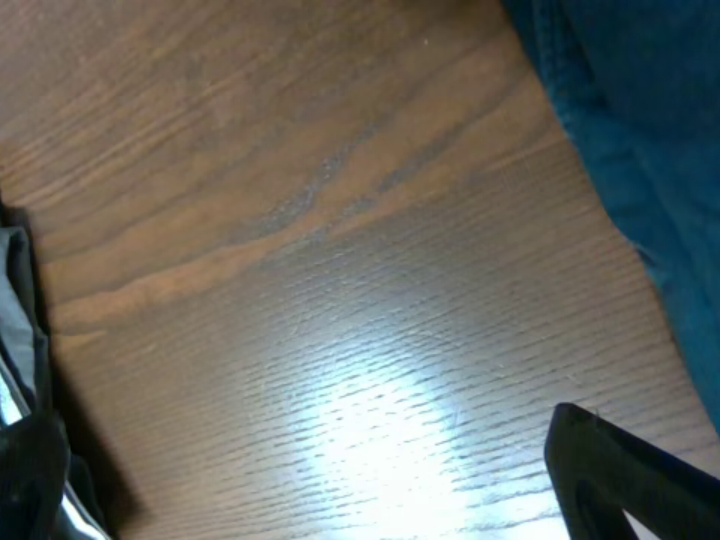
* **end effector to the blue garment at 662,72 axial:** 11.3 cm
* **wrist image vertical delta from the gripper's centerline to the blue garment at 662,72:** 6.3 cm up
* **the blue garment at 662,72 lateral side vs the fingertips:** right
